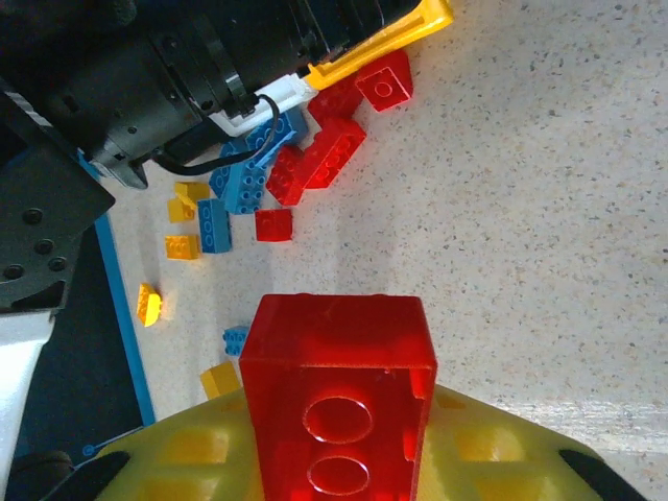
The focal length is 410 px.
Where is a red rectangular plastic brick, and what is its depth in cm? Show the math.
Location: (341, 136)
Opposite edges: (305, 184), (351, 120)
Apparent size = √((351 - 305)² + (184 - 120)²) = 79 px
True size ≈ 6.6 cm
Depth = focal length × true size / apparent size = 410 × 6.6 / 79 = 34.3 cm
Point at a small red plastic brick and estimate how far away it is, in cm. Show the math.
Location: (383, 80)
Opposite edges: (361, 92), (409, 72)
Apparent size = √((409 - 361)² + (92 - 72)²) = 52 px
True size ≈ 3.8 cm
Depth = focal length × true size / apparent size = 410 × 3.8 / 52 = 30.0 cm
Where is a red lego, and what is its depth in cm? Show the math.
Location: (339, 367)
Opposite edges: (246, 397), (431, 397)
Apparent size = 431 - 246 = 185 px
True size ≈ 3.4 cm
Depth = focal length × true size / apparent size = 410 × 3.4 / 185 = 7.5 cm
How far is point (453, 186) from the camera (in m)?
0.294
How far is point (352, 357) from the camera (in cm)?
7.2
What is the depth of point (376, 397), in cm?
7.4
